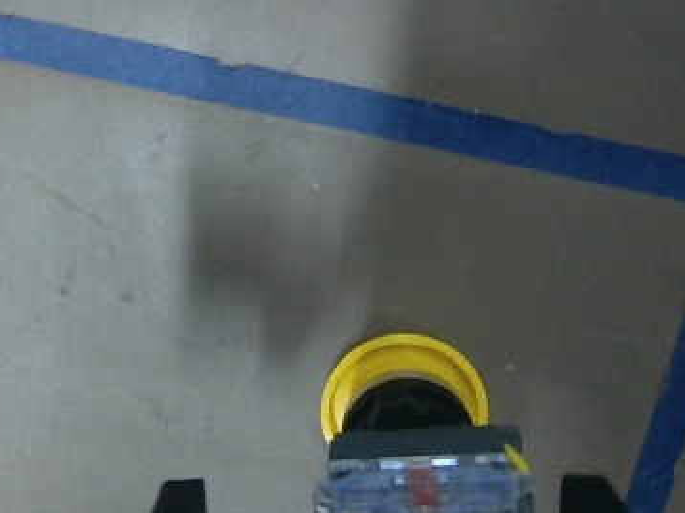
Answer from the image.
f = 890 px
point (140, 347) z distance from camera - 20.9 cm
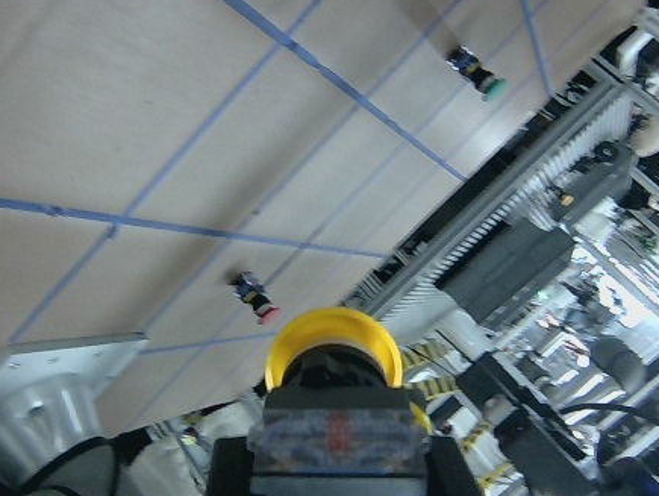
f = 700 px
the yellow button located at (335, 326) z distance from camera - 20.5 cm
